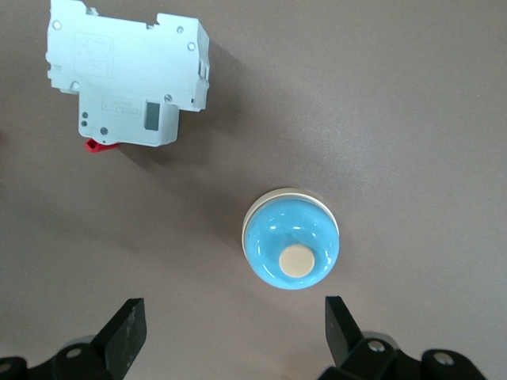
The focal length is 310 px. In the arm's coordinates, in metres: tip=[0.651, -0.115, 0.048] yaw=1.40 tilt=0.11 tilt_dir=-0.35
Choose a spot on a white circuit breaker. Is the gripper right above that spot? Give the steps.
White circuit breaker: at (135, 73)
Where the gripper would land: (240, 260)
Offset right in the image ≈ -0.050 m
Offset up in the image ≈ 0.119 m
Image right, in the arm's axes = (cos(yaw), sin(yaw)) = (cos(1.40), sin(1.40)) = (0.170, 0.985)
Image up, in the arm's axes = (-sin(yaw), cos(yaw)) = (-0.985, 0.170)
Move = offset right × image right + offset up × image up = -0.050 × (0.170, 0.985) + 0.119 × (-0.985, 0.170) = (-0.126, -0.029) m
Goal = tip + move = (0.651, -0.115) + (-0.126, -0.029) = (0.525, -0.144) m
Length of the move = √((-0.126)² + (-0.029)²) = 0.129 m
Lined up (within 0.02 m)? 0.129 ≥ 0.02, so no
